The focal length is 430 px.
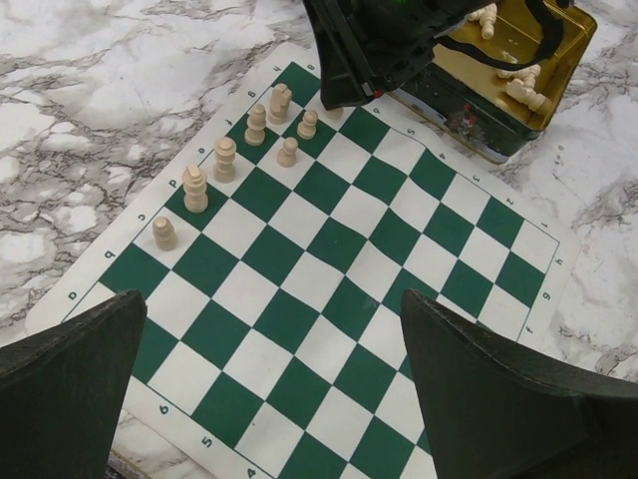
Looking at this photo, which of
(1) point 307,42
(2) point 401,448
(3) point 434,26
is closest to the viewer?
(3) point 434,26

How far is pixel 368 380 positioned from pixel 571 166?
0.300 m

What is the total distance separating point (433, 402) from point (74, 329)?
0.310 feet

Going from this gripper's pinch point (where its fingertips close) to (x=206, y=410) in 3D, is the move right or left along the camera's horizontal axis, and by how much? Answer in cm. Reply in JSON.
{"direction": "left", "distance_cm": 6.0}

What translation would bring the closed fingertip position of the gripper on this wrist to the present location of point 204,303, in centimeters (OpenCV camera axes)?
(-6.8, 2.7, 16.4)

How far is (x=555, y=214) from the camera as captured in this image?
0.414m

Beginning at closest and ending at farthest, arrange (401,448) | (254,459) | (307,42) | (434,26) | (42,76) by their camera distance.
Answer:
(434,26), (254,459), (401,448), (42,76), (307,42)

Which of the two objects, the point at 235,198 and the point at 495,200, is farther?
the point at 495,200

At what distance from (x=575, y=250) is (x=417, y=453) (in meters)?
0.235

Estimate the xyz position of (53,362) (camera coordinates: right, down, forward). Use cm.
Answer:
(-5.6, 2.6, 8.7)

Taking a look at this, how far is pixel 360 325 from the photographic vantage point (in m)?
0.334

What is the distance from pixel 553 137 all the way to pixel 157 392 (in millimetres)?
433

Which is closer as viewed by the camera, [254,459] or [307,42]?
[254,459]

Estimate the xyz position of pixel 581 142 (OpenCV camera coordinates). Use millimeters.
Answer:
(265, -98, 452)

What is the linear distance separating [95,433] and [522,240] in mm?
377

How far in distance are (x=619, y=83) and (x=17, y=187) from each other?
0.602 metres

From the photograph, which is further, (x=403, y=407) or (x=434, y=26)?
(x=403, y=407)

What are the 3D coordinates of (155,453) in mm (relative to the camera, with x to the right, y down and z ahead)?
(-108, 141, 274)

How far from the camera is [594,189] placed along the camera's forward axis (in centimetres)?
43.5

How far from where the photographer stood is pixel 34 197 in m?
0.311

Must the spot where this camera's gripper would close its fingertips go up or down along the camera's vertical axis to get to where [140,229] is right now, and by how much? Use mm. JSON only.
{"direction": "up", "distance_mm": 29}

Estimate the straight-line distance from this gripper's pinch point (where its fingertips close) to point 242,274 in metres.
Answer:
0.183

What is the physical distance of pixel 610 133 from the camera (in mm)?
465

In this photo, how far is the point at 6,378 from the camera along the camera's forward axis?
73mm

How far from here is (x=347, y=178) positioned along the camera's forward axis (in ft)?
1.230

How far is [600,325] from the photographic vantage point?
384 mm

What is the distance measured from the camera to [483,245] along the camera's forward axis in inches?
15.09
